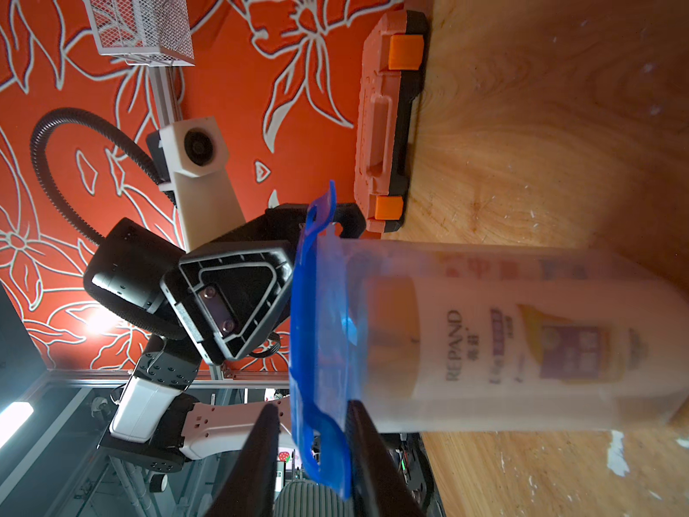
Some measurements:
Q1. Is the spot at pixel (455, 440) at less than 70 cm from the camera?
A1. Yep.

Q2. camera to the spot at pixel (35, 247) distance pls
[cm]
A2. 60.2 cm.

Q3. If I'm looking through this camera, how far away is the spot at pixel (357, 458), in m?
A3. 0.079 m.

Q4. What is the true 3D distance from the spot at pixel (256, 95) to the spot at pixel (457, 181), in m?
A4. 0.417 m.

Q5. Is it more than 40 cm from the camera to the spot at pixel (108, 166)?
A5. Yep.

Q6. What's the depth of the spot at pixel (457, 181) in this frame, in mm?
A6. 296 mm.

